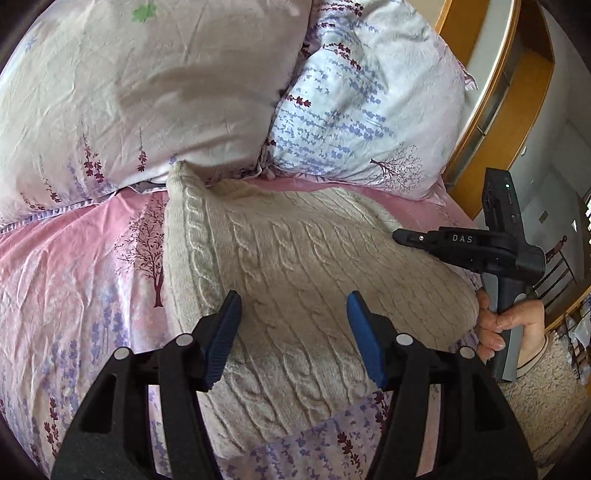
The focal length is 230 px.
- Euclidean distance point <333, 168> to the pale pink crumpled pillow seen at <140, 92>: 25.8 centimeters
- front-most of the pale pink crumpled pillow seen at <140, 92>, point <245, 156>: the pale pink crumpled pillow seen at <140, 92>
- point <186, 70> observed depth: 14.1 centimeters
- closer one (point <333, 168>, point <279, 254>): point <279, 254>
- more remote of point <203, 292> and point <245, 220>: point <245, 220>
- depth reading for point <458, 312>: 15.5 centimeters
